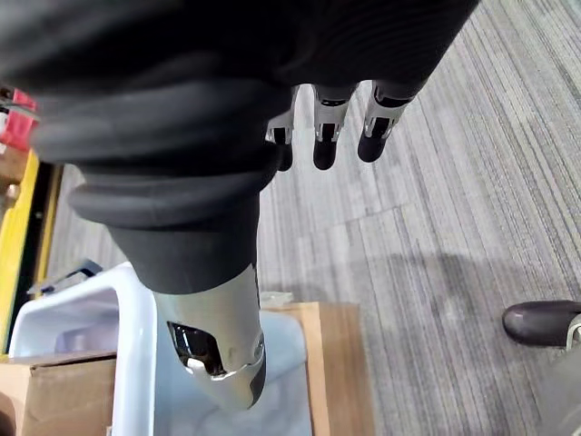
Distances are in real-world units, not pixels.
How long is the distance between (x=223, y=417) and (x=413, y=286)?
1.395ft

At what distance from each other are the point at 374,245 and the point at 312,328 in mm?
239

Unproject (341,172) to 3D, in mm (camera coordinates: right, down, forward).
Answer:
(147, -143, 694)

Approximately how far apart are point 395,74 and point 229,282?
0.073 metres

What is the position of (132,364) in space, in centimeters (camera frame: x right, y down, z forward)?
(-11.2, 10.1, 20.5)

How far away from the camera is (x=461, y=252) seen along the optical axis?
0.522 meters

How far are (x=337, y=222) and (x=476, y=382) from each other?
15.58 inches

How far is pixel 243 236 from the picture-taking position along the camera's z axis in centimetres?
7.3

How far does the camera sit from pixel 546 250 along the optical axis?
45.9 cm

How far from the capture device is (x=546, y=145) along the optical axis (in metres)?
0.488

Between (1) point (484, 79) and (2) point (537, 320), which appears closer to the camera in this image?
(2) point (537, 320)

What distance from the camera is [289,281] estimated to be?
710 millimetres

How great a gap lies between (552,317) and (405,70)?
0.550 metres

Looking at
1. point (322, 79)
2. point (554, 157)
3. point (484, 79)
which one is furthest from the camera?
point (484, 79)

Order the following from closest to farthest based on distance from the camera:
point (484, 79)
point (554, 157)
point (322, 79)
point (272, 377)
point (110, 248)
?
point (322, 79), point (272, 377), point (554, 157), point (484, 79), point (110, 248)

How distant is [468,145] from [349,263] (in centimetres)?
34.1

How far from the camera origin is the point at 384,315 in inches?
22.31

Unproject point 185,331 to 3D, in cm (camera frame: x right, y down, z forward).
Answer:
(-2.9, 3.0, 8.1)

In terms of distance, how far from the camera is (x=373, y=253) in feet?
1.988

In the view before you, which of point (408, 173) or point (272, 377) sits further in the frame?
point (408, 173)

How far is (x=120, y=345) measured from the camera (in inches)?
8.34

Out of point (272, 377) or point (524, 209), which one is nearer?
point (272, 377)

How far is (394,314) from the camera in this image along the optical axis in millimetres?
557
